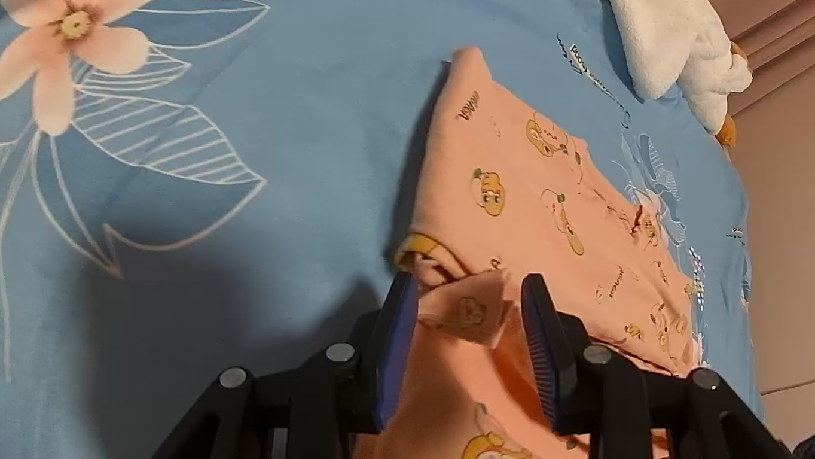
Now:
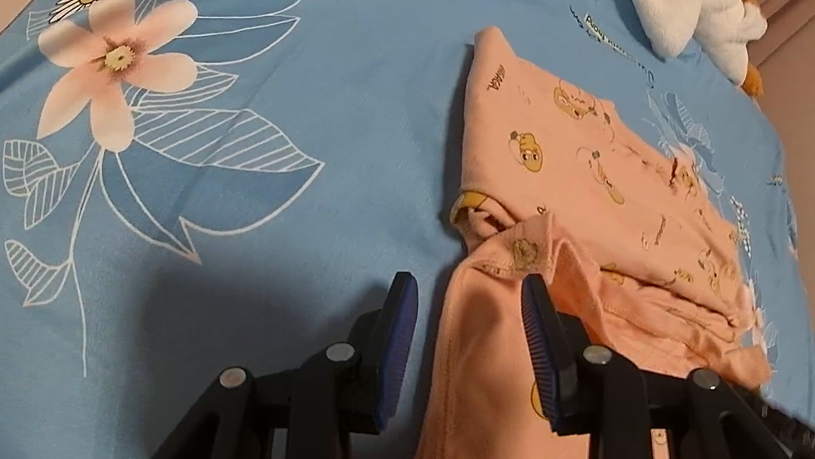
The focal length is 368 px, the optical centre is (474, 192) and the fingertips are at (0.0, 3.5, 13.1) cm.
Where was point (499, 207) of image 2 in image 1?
[450, 256]
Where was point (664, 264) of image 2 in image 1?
[616, 319]
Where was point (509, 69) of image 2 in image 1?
[483, 96]
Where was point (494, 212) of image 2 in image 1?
[444, 262]
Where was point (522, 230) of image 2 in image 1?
[471, 286]
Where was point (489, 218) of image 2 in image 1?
[437, 266]
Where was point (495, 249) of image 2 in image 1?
[440, 302]
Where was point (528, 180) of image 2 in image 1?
[486, 225]
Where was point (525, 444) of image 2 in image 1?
out of view
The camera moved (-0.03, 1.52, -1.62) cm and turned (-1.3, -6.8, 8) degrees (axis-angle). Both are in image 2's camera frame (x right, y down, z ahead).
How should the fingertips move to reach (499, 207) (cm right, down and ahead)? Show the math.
Match in image 1: (450, 256)
Lens distortion: small
Corrected for the turn = (450, 256) rotated by (1.3, 6.8, -8) degrees = (502, 247)
Shift in y = 247 − 207 = 40 px
Pixels from centre = 247 − 192 = 55 px
Depth = (focal length × move down − pixels from centre × move ahead) / shift = (368 × 1.52 − 55 × (-1.62)) / 40 = (559.36 − (-89.1)) / 40 = 648.46 / 40 = 16.2 cm
Right of the camera = (x − centre x) × depth / focal length = (499 − 474) × 16.2 / 368 = 1.1 cm
Down from the camera = (y − centre y) × depth / focal length = (207 − 192) × 16.2 / 368 = 0.7 cm
From the fingertips = (right, down, depth) − fingertips = (1.1, 0.7, 16.2) − (0.0, 3.5, 13.1) = (1.1, -2.8, 3.1) cm
Would the fingertips close on that exact spot? no
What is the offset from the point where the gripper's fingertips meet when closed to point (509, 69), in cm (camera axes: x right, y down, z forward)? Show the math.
Match in image 1: (483, 96)
Lens distortion: too large to triangulate
Depth ≈ 22.4 cm
Right of the camera ≈ 2.2 cm
Down from the camera ≈ -7.9 cm
From the fingertips = (right, down, depth) − fingertips = (2.2, -7.9, 22.4) − (0.0, 3.5, 13.1) = (2.2, -11.4, 9.3) cm
Would the fingertips close on that exact spot? no
